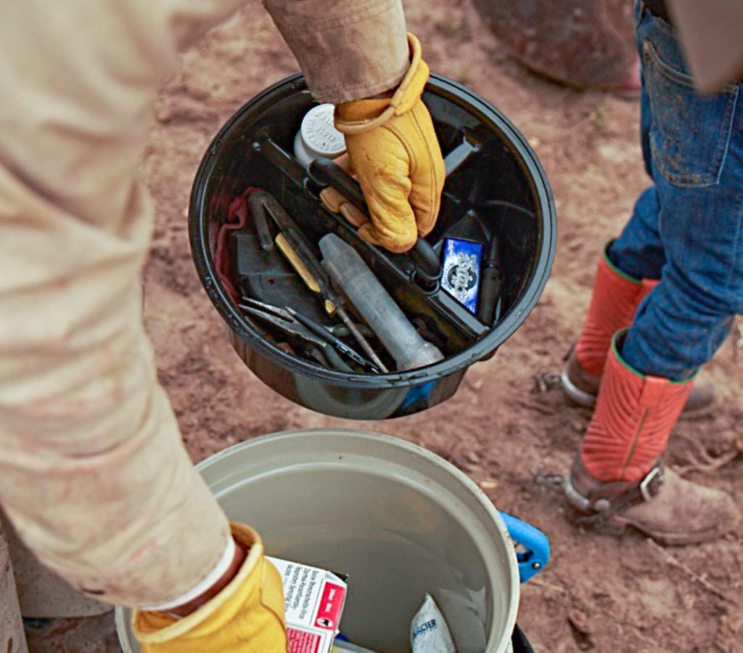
<question>Give me the range from the camera to the black plastic bucket caddy at 465,213.</question>
<answer>Roughly 118.7 centimetres</answer>
<question>How far back from the lens is point 276,264?</question>
<answer>Roughly 117.9 centimetres</answer>
<question>What's the distance from my viewpoint to the metal pliers at 306,333?</question>
<answer>Roughly 115.1 centimetres</answer>
<question>how far away is point 23,420 from the camera in this shot</question>
<answer>Roughly 77.2 centimetres</answer>
<question>Distance of the yellow leather work glove at 396,158 from the lens?</question>
<answer>Roughly 109.4 centimetres</answer>
<question>What's the straight distance from the metal pliers at 306,333 over to the black plastic bucket caddy at 465,213?</question>
<answer>Roughly 17.4 centimetres</answer>
